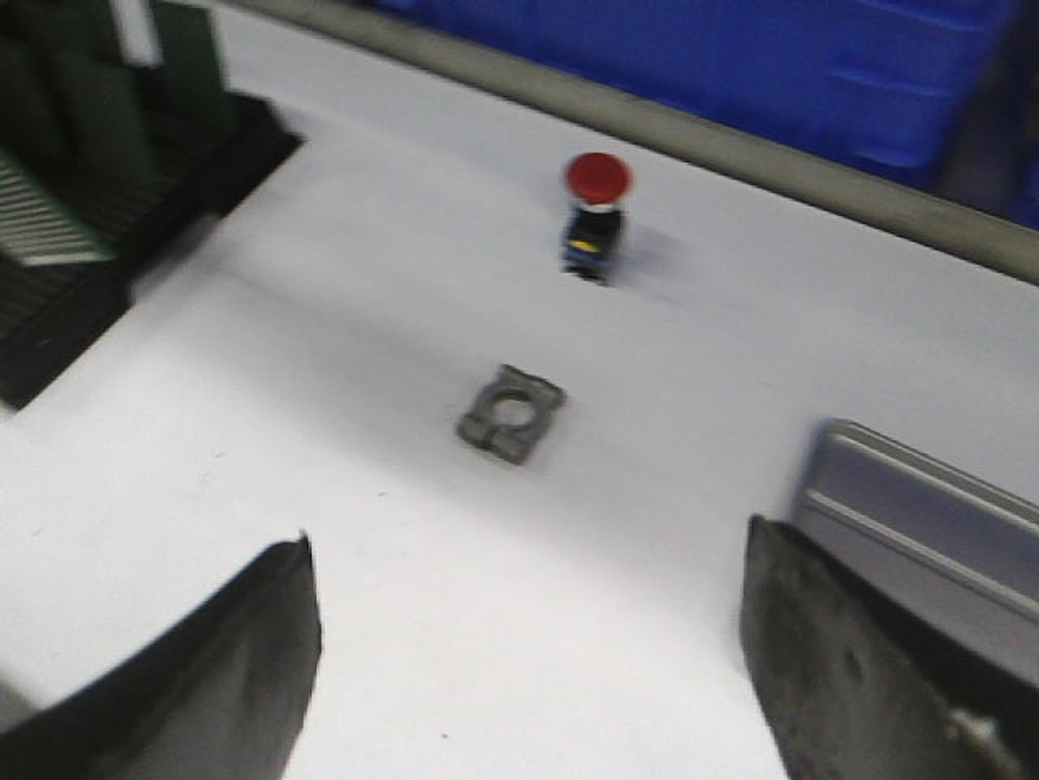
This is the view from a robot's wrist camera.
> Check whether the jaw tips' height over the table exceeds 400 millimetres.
no
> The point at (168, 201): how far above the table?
~32 millimetres
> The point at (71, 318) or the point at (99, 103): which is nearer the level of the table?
the point at (71, 318)
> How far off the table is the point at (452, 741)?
~0 millimetres
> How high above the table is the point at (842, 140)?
~50 millimetres
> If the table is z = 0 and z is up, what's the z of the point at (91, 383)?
~0 millimetres
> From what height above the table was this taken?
~388 millimetres
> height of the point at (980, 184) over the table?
~41 millimetres
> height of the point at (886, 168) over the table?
~41 millimetres
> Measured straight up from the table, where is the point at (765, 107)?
~55 millimetres
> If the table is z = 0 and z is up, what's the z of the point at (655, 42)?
~77 millimetres
